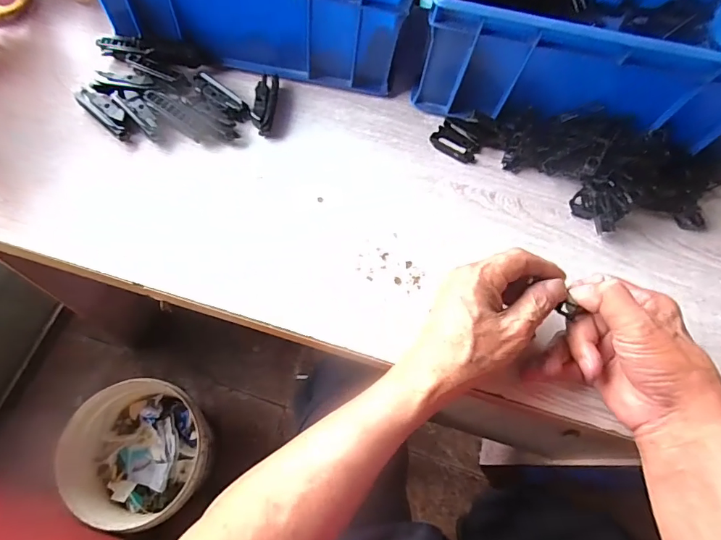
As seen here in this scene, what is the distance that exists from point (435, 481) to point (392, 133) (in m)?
0.88

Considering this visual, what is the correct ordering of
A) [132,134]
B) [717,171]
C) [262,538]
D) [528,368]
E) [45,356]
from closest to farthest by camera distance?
[262,538] → [528,368] → [132,134] → [717,171] → [45,356]

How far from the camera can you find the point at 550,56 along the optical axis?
1.324 ft

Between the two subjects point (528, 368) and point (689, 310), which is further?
point (689, 310)

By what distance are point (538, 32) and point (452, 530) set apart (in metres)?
1.02

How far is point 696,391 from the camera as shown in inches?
11.63

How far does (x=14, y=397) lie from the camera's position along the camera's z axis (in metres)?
0.98

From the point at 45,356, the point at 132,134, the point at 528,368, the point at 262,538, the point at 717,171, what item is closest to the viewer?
the point at 262,538

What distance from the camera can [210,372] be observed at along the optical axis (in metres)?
1.11

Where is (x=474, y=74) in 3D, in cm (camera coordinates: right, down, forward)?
(11.2, -19.6, 44.6)

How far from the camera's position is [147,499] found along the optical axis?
0.87 m

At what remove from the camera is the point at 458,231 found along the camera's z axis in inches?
17.26

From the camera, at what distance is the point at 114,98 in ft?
1.41

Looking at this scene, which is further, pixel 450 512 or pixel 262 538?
pixel 450 512

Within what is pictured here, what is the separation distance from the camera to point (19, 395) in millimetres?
988

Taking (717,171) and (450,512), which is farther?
(450,512)

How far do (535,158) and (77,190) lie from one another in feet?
1.53

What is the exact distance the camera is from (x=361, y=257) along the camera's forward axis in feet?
1.35

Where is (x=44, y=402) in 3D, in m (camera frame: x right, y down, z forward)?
(-0.777, 0.325, 0.982)

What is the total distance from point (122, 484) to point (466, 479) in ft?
2.56

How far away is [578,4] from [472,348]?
0.50 metres

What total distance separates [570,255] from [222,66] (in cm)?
42.4

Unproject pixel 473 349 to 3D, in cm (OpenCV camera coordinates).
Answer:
(7.7, 5.6, 31.1)
